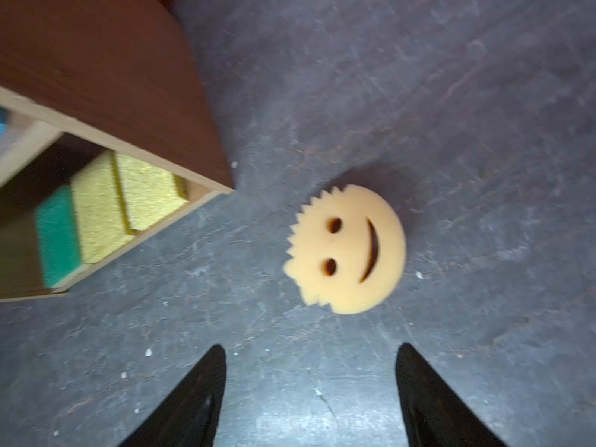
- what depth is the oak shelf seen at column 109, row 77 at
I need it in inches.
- 7.4 inches.
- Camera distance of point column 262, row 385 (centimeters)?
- Point column 262, row 385 sits about 25.9 centimeters away.
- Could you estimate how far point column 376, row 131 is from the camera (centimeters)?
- The depth is 24.8 centimeters.
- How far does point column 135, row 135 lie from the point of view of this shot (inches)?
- Maybe 7.4 inches.
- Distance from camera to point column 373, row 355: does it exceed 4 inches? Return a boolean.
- true
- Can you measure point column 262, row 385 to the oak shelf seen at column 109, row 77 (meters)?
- Approximately 0.285 meters.
